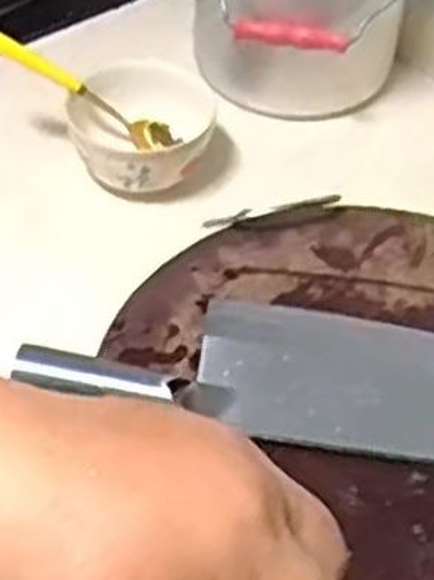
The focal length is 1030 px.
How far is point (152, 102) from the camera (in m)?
0.786
